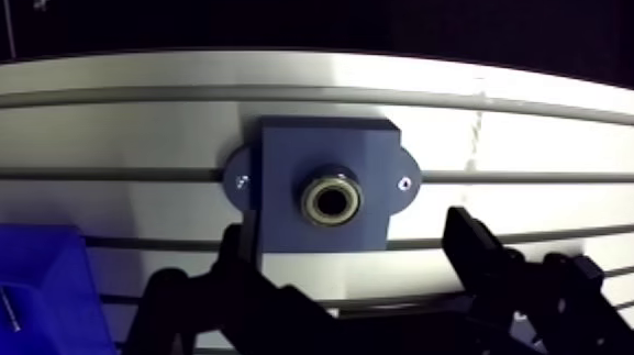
In this photo, of the table at column 92, row 129 and point column 33, row 275, the more distant one is the table at column 92, row 129.
In this image, the depth of the housing at column 285, row 151 is roughly 8.7 inches.
Point column 331, row 163 lies at roughly 8.9 inches from the camera.
The distance from the camera to point column 53, row 326 is 7.5 inches.
Seen from the camera, point column 460, row 101 lies at a depth of 9.9 inches.
Comparing point column 558, row 241 and point column 125, row 140, the more distant object is point column 558, row 241.
